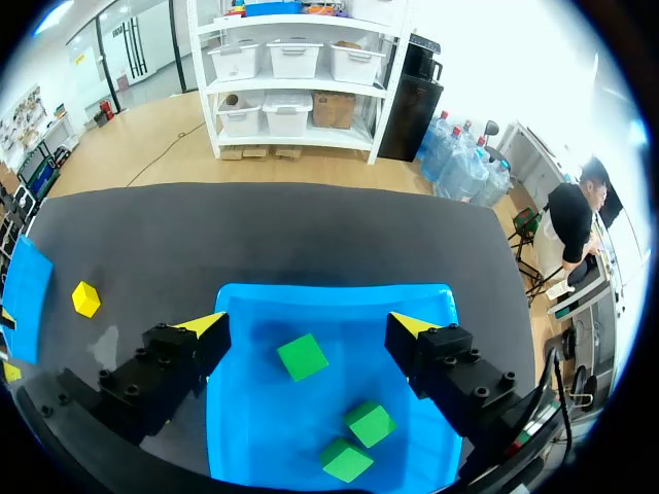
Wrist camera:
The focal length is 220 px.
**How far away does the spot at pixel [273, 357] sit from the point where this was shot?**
169 mm.

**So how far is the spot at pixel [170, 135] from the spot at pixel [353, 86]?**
1753 mm.

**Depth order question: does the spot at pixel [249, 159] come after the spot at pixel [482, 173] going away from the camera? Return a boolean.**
True

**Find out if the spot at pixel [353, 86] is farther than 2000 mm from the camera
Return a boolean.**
False

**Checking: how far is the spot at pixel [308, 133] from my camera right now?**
1340 mm.

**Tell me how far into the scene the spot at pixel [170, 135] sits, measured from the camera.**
1593 mm.

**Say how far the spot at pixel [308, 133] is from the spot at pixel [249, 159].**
448 mm.

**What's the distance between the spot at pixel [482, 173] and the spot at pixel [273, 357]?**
1388 mm.

